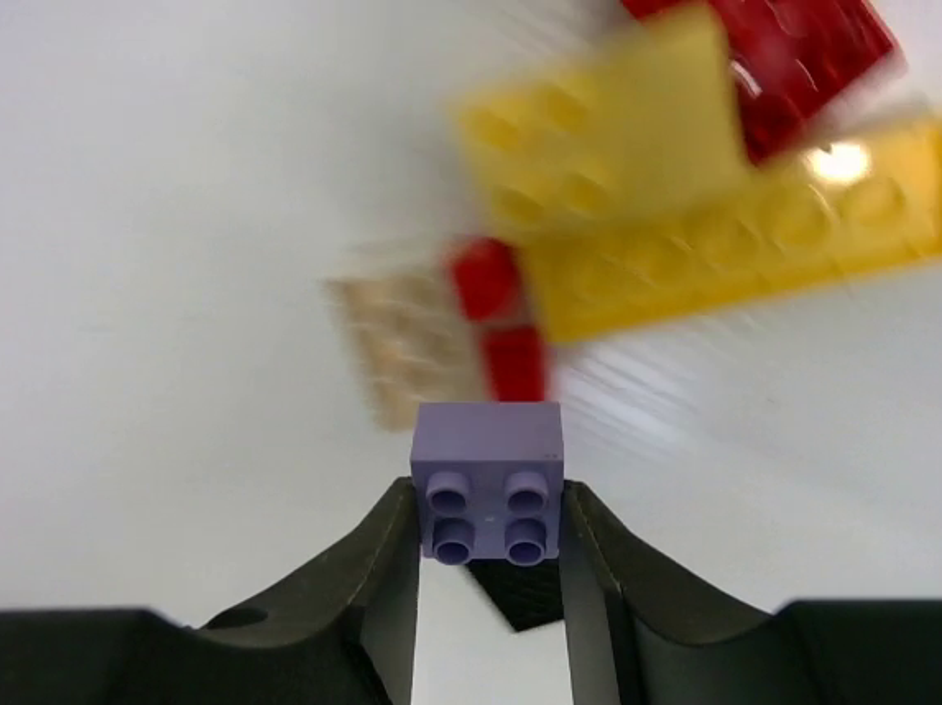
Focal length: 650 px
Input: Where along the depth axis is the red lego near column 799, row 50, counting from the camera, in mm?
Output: 121 millimetres.
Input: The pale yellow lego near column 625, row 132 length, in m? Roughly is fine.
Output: It's 0.05 metres long.
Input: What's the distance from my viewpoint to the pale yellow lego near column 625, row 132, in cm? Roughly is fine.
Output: That's 12 centimetres.
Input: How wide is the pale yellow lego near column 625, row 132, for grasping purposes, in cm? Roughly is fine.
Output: About 3 centimetres, judging by the image.
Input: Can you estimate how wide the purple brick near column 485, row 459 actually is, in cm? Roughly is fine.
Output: Roughly 3 centimetres.
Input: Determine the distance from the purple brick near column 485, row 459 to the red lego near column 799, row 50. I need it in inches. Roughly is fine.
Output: 4 inches or so.
